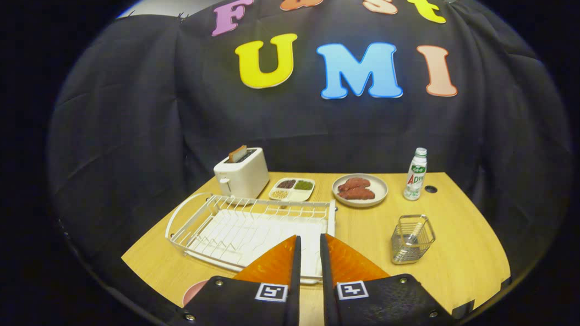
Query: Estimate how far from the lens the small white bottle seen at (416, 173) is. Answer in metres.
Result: Measured from the camera, the small white bottle seen at (416, 173) is 0.465m away.
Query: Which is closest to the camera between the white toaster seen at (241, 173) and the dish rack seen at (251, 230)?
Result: Measured from the camera, the closer of the white toaster seen at (241, 173) and the dish rack seen at (251, 230) is the dish rack.
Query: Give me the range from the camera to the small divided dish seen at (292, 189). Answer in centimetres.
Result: In this image, the depth of the small divided dish seen at (292, 189) is roughly 66.8cm.
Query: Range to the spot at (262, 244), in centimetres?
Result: The camera is separated from the spot at (262, 244) by 41.1cm.
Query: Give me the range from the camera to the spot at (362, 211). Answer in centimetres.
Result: The depth of the spot at (362, 211) is 49.9cm.
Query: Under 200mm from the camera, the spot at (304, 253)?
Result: Nope
